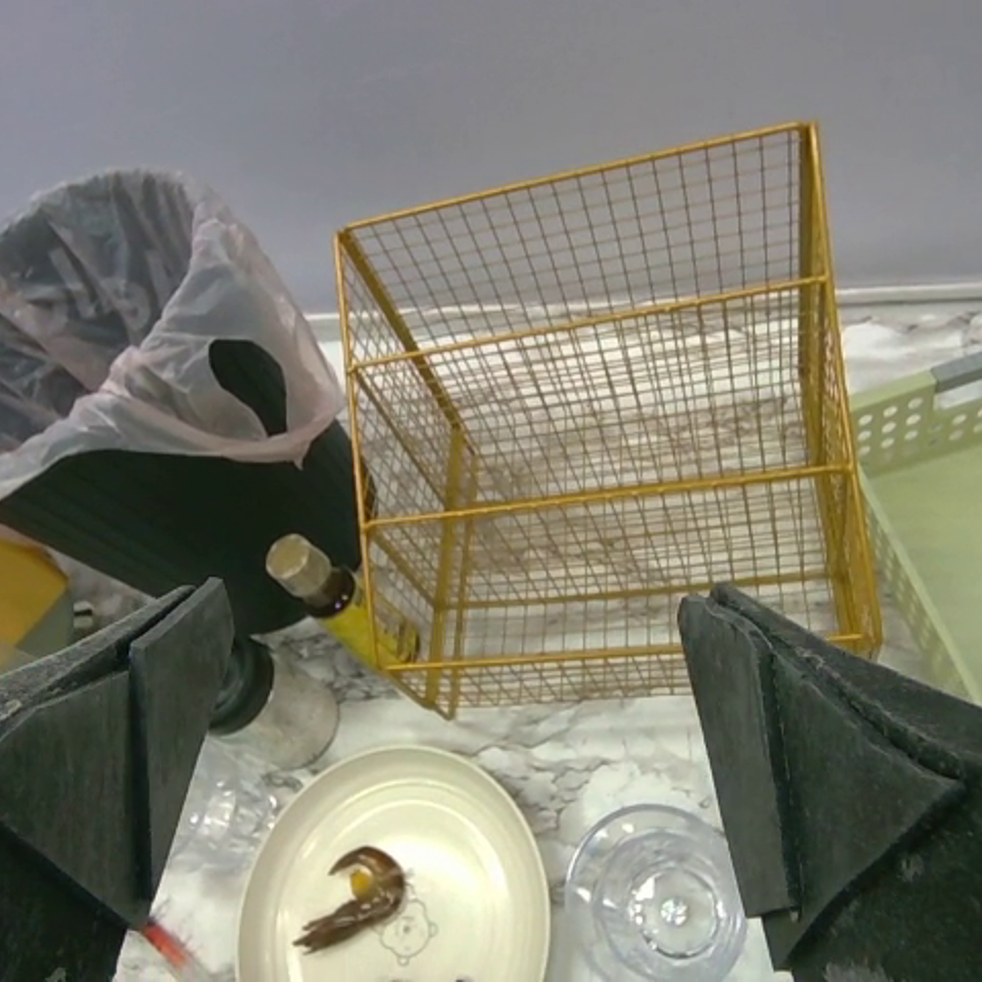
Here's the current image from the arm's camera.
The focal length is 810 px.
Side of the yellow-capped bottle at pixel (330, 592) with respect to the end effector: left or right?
left
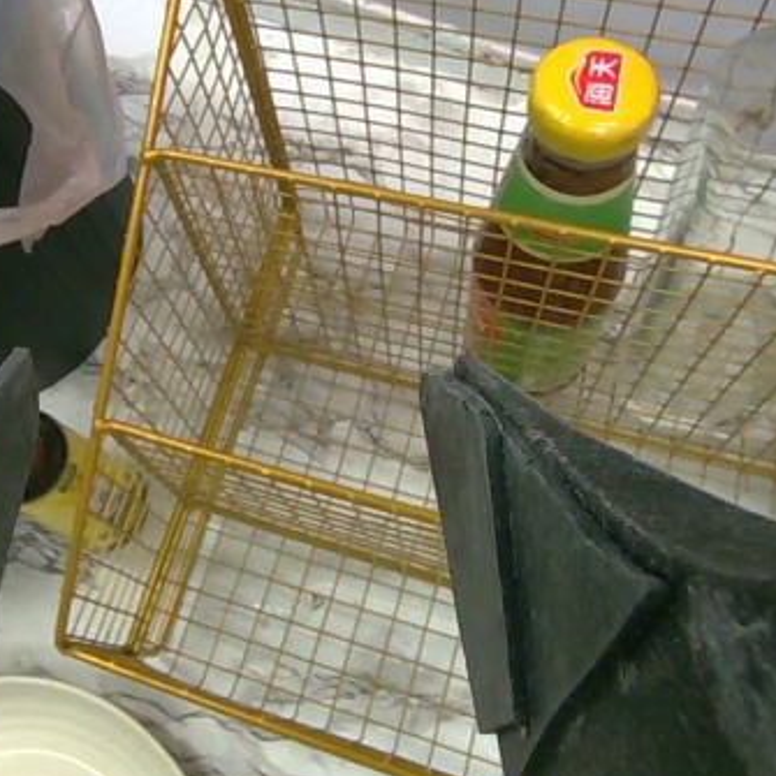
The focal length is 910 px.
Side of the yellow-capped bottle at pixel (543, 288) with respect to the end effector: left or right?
right
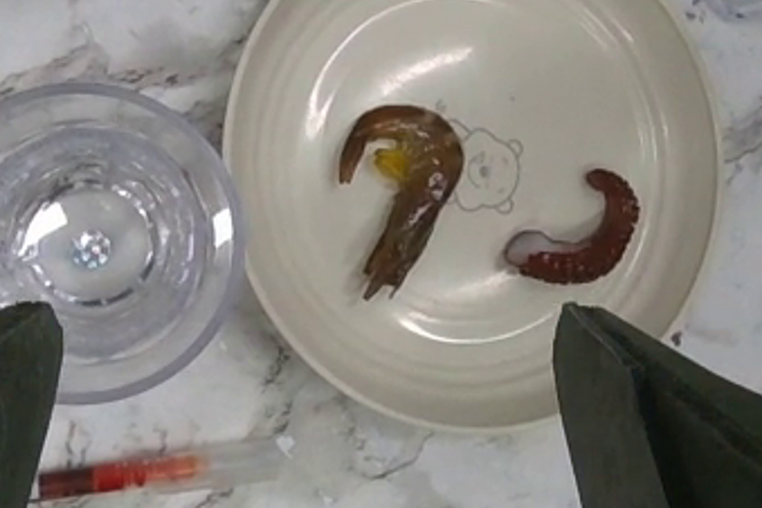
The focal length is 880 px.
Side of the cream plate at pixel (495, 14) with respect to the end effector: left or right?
right
